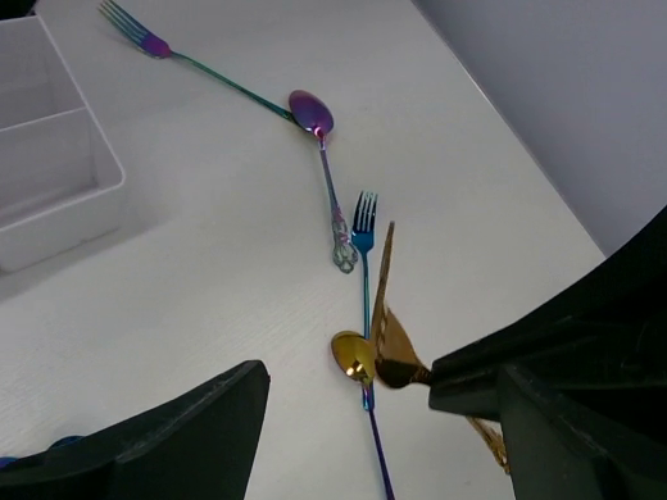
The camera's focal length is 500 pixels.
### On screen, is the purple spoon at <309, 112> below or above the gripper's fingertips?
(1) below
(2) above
(2)

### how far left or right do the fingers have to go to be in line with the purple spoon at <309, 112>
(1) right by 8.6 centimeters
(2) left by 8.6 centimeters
(2)

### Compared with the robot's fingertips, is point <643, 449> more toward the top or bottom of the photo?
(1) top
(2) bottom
(2)

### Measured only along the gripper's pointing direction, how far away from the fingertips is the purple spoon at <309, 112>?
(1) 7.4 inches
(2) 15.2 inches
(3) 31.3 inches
(2)

